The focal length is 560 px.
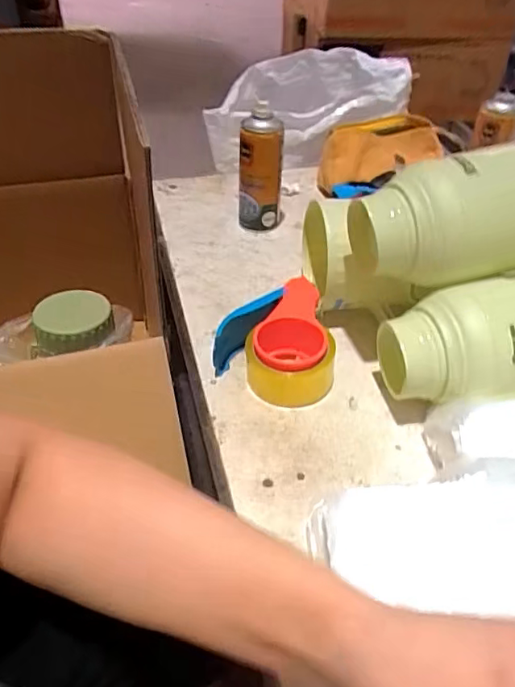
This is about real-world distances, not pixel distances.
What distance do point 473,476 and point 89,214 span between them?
778mm

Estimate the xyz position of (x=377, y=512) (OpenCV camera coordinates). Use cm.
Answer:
(9.8, 13.8, 45.9)

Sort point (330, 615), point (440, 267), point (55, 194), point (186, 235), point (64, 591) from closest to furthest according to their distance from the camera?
point (330, 615) → point (64, 591) → point (440, 267) → point (186, 235) → point (55, 194)

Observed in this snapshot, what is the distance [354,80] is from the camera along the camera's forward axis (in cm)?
119.7

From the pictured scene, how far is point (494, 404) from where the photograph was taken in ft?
1.71

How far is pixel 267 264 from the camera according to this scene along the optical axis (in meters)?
0.82

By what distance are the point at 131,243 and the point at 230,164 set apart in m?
0.24

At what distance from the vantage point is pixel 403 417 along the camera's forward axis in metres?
0.60

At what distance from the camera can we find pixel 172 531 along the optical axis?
304mm

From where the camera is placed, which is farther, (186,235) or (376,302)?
(186,235)

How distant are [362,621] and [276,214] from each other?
0.68m

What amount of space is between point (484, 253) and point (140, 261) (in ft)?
2.18

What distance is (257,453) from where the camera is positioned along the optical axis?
0.55m

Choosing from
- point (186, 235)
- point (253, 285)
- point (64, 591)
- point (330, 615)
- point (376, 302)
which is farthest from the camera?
point (186, 235)

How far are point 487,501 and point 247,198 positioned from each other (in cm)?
56.6

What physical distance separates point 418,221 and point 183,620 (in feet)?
1.36

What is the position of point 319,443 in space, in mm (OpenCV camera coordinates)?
(62, 100, 558)

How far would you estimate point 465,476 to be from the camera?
0.45 meters

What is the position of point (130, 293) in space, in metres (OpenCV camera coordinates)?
(-0.252, -0.100, 1.098)

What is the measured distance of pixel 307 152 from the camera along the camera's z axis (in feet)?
3.42

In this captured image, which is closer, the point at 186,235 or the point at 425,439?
the point at 425,439

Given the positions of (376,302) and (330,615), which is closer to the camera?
(330,615)

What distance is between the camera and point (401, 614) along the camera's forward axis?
0.26m
